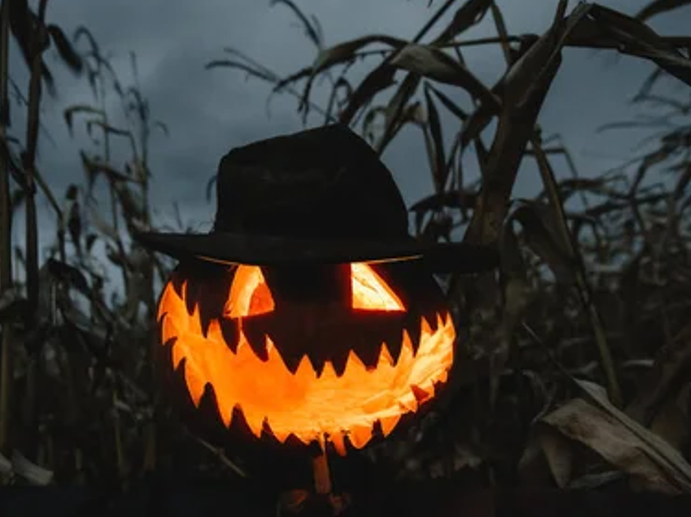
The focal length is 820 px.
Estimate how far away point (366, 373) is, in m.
0.804
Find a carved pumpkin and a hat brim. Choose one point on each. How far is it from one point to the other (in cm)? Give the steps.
Carved pumpkin: pixel (305, 349), depth ≈ 77.2 cm
Hat brim: pixel (320, 250), depth ≈ 71.8 cm
Offset in the image plane ≈ 9.0 cm
Depth offset = 77.2 - 71.8 = 5.4 cm
Distance = √(offset in the image plane² + depth offset²) = √(9.0² + 5.4²) = 10.5 cm
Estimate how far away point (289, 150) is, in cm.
81.1
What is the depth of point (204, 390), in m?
0.817
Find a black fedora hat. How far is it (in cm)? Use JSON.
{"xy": [313, 211], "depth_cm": 78.0}
